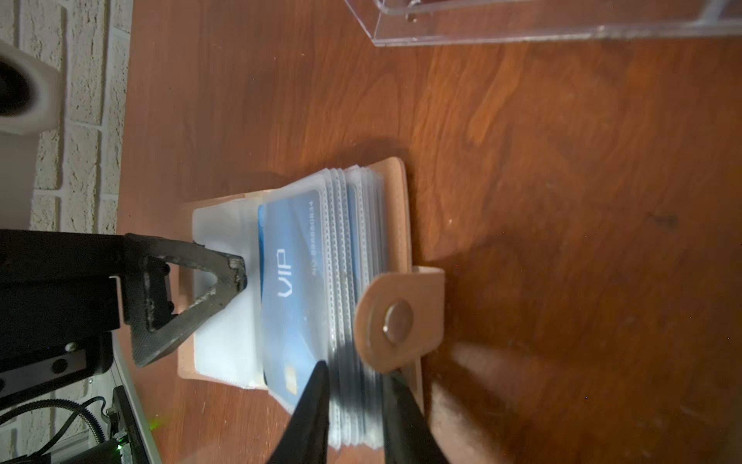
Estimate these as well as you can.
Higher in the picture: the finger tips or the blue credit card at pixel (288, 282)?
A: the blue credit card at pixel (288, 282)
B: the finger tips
A
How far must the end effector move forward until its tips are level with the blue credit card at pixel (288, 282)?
2.4 cm
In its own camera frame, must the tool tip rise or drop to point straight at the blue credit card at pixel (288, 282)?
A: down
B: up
B
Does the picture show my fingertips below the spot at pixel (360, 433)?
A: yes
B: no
B
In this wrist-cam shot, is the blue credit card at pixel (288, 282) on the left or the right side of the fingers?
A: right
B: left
B
